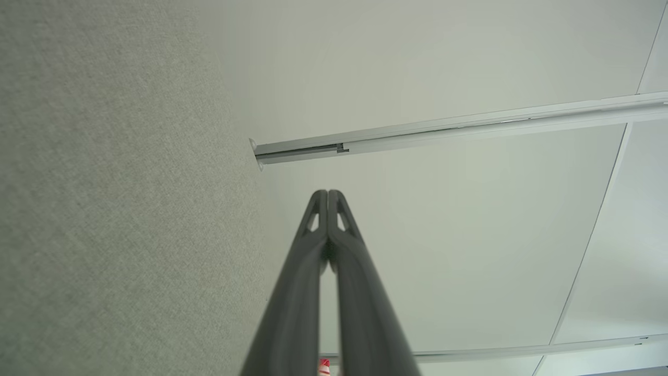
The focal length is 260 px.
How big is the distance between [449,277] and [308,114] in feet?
2.37

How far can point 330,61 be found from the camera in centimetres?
61.0

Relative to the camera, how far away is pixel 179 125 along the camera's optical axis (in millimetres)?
226

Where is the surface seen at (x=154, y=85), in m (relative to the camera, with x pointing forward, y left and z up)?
(0.204, 0.143, 0.078)

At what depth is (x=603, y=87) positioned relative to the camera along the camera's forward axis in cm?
57.3

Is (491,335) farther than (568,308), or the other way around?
(491,335)

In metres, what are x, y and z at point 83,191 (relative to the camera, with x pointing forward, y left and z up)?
(0.143, 0.143, -0.006)

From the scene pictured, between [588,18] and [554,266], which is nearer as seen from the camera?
[588,18]

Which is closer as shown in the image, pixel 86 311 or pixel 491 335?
pixel 86 311

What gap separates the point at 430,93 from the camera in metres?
0.62

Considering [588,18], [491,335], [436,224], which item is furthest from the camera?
[491,335]

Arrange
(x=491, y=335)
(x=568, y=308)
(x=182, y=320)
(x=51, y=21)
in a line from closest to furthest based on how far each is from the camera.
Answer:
(x=51, y=21), (x=182, y=320), (x=568, y=308), (x=491, y=335)

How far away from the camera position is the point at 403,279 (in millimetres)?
902

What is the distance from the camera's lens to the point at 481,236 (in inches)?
31.35

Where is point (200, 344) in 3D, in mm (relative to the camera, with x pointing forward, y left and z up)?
(216, 112, -140)

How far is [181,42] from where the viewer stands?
247mm

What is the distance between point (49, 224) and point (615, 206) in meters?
1.14

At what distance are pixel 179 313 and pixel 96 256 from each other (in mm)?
82

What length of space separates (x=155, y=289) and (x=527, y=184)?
0.87m

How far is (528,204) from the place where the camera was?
737mm

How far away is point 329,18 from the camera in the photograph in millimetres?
572

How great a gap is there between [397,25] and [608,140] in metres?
0.63

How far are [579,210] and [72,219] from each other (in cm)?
105.8
